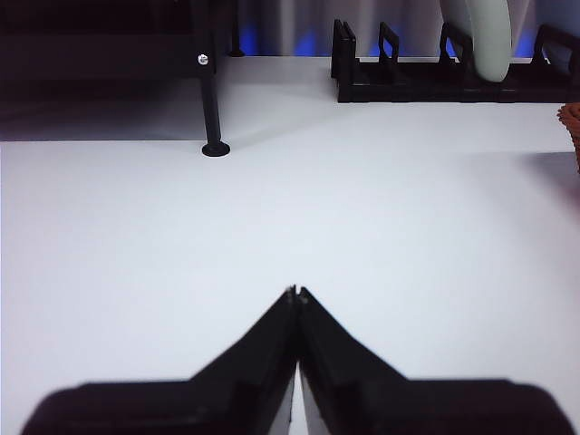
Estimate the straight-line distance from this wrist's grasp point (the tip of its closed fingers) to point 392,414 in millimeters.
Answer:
82

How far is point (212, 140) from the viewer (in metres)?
0.411

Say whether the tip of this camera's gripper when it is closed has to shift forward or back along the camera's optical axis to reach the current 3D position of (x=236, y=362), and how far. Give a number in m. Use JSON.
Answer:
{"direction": "back", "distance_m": 0.048}

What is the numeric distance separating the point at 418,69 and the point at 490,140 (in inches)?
7.63

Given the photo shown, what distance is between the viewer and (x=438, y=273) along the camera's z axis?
28.5cm

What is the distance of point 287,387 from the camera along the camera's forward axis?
0.107m

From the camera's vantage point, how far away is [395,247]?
306 millimetres

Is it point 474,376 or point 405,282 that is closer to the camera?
point 474,376

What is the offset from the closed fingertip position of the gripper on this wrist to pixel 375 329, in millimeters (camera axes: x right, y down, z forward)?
(47, 40, 114)

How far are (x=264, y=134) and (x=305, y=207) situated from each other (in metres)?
0.149

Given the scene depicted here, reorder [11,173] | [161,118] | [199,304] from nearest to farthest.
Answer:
[199,304] < [11,173] < [161,118]

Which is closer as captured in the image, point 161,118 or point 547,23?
point 161,118

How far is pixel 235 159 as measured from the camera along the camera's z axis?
16.26 inches

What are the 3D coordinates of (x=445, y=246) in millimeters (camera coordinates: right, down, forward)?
(110, 21, 307)

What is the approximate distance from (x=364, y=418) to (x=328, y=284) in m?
0.225

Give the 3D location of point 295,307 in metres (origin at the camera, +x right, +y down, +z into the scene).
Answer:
(0.000, 0.024, 0.112)

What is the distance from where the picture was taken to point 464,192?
368 mm

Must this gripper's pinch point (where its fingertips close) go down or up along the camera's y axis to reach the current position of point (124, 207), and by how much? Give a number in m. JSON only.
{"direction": "up", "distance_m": 0.035}

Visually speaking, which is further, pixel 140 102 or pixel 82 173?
pixel 140 102

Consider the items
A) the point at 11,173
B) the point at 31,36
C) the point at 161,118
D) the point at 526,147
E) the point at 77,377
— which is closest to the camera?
the point at 77,377

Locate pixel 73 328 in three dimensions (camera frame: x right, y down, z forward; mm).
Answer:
(-131, 65, 244)

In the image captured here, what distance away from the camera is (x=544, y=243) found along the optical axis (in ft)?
1.024

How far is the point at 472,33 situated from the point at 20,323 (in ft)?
1.763

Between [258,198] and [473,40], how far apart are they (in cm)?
35.0

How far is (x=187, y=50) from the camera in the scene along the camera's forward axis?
1.168 feet

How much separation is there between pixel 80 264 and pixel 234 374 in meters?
0.250

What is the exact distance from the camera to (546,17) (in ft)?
1.928
